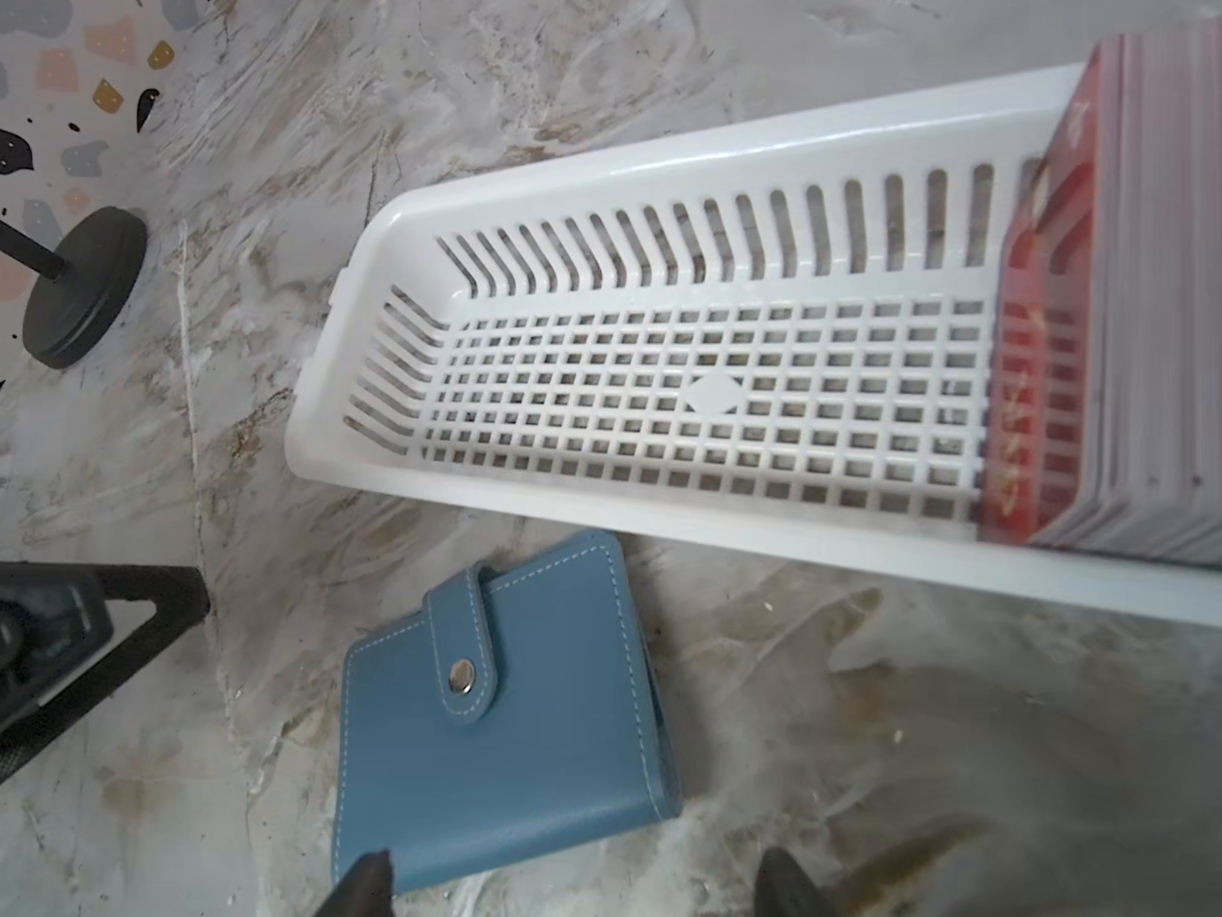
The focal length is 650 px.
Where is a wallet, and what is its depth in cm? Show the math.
Location: (506, 748)
Endpoints: (441, 583), (516, 861)
Apparent size = √((516 − 441)² + (861 − 583)²) = 288 px
True size ≈ 7.6 cm
Depth = focal length × true size / apparent size = 650 × 7.6 / 288 = 17.2 cm
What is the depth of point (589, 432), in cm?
21.1
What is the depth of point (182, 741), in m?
0.263
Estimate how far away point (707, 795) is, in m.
0.161
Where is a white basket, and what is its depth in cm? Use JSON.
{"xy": [667, 337], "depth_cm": 20.9}
